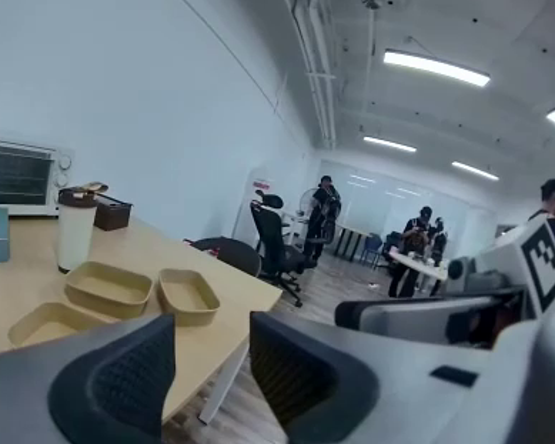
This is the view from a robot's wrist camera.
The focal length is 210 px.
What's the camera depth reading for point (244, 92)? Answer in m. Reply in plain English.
I'd estimate 1.95 m.
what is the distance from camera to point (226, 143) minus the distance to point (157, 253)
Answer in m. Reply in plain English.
Estimated 1.28 m.
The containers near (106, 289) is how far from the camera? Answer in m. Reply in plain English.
Its depth is about 0.34 m.
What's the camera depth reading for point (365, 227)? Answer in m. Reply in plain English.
I'd estimate 5.32 m.
